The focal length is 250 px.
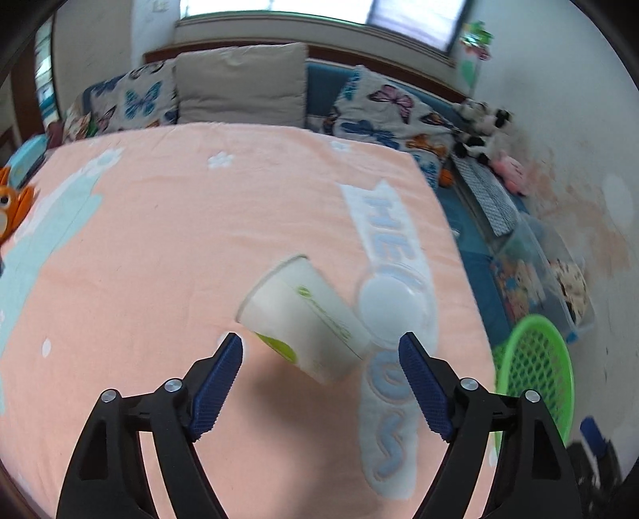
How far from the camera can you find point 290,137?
38.0cm

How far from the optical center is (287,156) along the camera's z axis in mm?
348

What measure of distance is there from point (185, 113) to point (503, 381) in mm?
1313

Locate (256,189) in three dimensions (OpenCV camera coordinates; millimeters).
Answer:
(-80, -103, 293)

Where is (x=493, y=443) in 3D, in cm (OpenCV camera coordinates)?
(18.7, 18.5, 16.3)

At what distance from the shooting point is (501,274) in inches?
27.36

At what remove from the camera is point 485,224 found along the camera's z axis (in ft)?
2.763

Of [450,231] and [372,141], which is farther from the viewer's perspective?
[372,141]

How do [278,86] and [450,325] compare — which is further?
[278,86]

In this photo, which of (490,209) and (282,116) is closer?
(490,209)

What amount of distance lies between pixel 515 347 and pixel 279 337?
0.280m

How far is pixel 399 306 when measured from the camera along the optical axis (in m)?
0.241

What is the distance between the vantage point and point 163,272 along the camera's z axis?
207 millimetres

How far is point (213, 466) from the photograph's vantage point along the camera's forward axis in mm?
126

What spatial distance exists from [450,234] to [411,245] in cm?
8.7

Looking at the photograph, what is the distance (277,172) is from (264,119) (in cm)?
74.0

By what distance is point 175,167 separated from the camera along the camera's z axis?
0.295m

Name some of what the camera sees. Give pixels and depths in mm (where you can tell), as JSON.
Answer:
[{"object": "orange toy", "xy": [12, 208]}, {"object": "white paper cup", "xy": [304, 315], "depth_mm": 153}, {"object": "clear plastic lid", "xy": [393, 308]}, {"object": "basket", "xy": [535, 371]}, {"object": "peach blanket", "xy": [180, 240], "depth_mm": 231}]
